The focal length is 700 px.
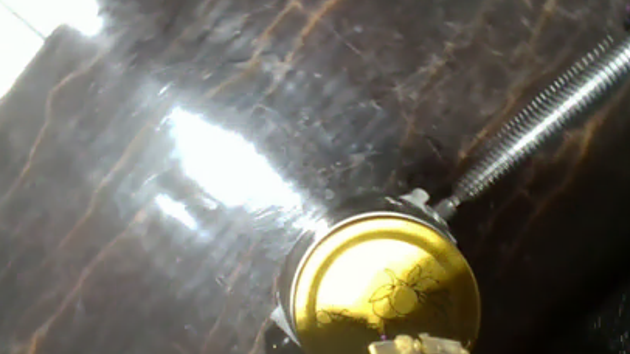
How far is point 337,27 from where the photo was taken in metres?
0.353

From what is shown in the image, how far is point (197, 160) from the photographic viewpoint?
35.2 cm

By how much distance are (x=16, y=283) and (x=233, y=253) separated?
111 mm

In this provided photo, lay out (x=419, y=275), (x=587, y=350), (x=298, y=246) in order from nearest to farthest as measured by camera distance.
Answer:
(x=419, y=275) → (x=298, y=246) → (x=587, y=350)

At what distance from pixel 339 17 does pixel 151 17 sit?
9.4 cm

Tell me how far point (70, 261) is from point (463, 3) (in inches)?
9.24

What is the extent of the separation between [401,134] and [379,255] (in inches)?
4.18

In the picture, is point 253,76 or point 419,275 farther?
point 253,76

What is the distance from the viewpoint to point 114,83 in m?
0.352

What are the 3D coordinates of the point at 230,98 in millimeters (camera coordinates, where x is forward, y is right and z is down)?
(352, -42, -39)

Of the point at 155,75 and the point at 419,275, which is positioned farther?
the point at 155,75

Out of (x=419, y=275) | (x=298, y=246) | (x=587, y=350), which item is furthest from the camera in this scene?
(x=587, y=350)

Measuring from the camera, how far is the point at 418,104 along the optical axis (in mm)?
353

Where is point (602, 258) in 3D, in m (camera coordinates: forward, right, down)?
(0.353, 0.143, 0.041)

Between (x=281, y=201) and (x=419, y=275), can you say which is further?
(x=281, y=201)

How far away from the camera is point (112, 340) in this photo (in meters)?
0.351

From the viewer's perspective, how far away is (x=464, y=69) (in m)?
0.354

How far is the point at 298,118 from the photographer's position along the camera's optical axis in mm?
353

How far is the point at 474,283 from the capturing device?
26.3cm

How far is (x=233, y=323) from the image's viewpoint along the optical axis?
35.2cm

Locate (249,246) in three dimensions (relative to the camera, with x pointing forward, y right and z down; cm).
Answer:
(35.2, -3.3, 3.5)

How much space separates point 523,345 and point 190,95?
20.9cm

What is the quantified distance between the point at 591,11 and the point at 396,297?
0.618 ft
